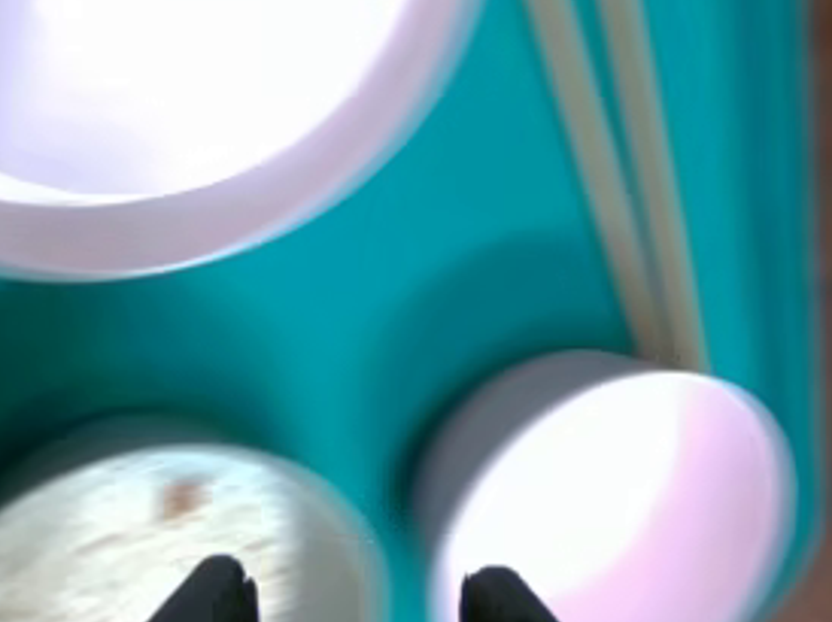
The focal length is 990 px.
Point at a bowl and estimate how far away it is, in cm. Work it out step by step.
Location: (605, 480)
Opposite edges: (413, 493), (784, 554)
Size in pixels = √((784 - 413)² + (554 - 493)²) = 376 px
Actual size ≈ 12.4 cm
Distance from the camera = focal length · actual size / size in pixels = 990 · 12.4 / 376 = 32.6 cm
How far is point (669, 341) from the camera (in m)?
0.334
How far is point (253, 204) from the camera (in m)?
0.259
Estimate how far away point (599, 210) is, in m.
0.310
